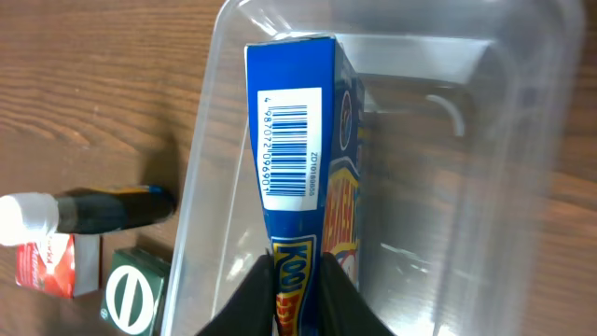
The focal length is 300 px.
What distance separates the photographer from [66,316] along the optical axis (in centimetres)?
32.3

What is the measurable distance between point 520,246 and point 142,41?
34.0cm

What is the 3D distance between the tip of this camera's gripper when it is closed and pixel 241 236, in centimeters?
15.4

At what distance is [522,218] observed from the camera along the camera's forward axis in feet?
0.561

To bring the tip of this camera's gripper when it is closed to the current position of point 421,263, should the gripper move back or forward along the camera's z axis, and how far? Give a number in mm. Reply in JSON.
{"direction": "forward", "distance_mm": 96}

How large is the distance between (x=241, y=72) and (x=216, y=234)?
13.4 cm

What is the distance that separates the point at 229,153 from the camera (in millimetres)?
246

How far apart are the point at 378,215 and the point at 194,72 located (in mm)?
192

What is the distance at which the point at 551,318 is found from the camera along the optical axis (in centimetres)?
16.5

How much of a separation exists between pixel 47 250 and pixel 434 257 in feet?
1.109

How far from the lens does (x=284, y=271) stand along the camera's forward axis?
0.082 metres

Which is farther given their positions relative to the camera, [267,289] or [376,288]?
[376,288]

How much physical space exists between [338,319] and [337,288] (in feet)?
0.037

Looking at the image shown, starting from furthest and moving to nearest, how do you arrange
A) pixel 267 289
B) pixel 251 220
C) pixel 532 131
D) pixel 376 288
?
1. pixel 251 220
2. pixel 376 288
3. pixel 532 131
4. pixel 267 289

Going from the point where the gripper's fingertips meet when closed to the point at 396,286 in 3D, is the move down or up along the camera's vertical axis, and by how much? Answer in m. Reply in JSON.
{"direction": "down", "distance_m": 0.043}

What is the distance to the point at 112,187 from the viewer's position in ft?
0.980

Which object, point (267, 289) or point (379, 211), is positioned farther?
point (379, 211)

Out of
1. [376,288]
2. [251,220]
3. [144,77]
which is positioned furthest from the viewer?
[144,77]

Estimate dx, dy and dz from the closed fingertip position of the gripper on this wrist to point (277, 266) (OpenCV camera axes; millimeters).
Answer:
(-5, -8, -13)

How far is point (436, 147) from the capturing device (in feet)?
0.618

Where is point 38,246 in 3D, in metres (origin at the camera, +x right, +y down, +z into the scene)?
(-0.247, 0.077, 0.288)

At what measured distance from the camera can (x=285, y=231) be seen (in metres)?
0.082

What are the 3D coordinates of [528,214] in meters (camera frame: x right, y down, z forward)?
(0.132, 0.027, 0.170)

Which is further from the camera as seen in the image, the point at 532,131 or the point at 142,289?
the point at 142,289

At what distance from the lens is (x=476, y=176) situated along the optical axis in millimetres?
180

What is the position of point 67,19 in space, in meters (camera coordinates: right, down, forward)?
(-0.252, -0.163, 0.331)

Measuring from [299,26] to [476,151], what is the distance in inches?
5.86
